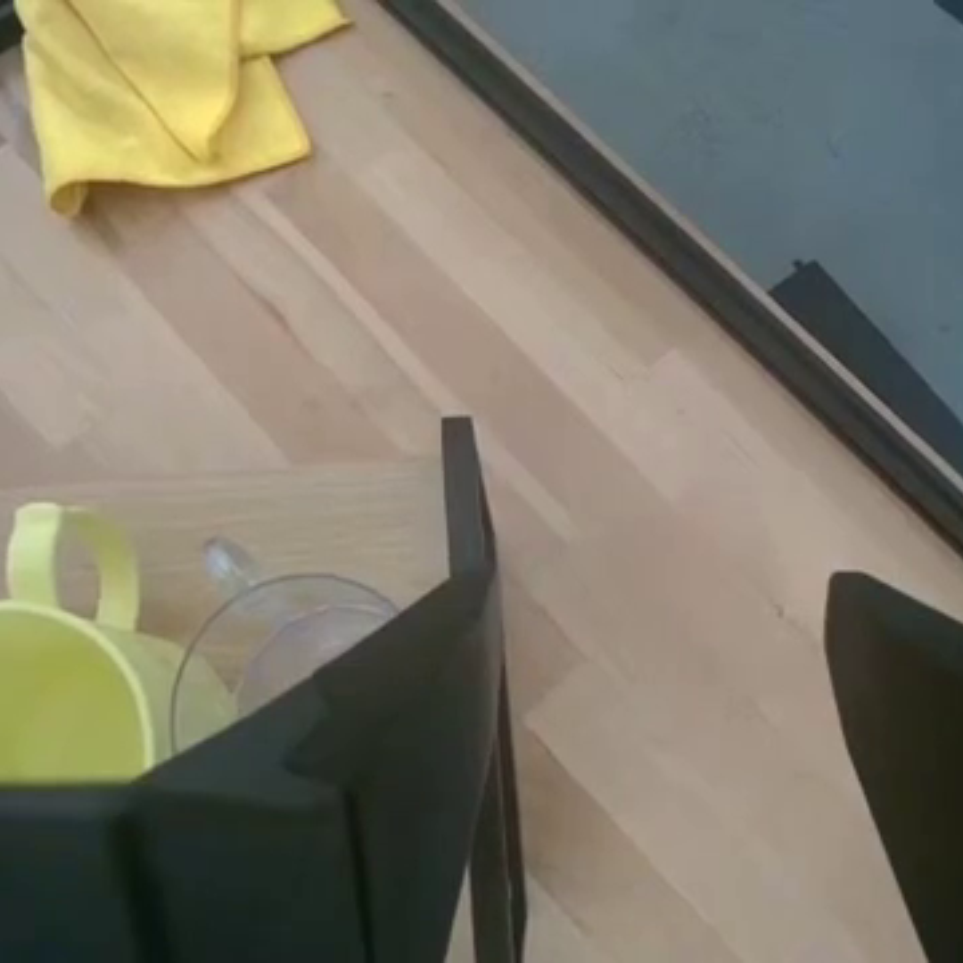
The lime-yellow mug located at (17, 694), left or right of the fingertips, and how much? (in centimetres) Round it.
left by 18
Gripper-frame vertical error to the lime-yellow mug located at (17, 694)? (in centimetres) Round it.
down by 9
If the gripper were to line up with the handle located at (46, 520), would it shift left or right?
left
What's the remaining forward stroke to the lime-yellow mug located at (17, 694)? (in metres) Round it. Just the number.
0.12
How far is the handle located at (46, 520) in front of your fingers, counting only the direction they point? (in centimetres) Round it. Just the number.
14
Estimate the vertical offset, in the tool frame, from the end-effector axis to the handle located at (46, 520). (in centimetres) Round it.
down by 4
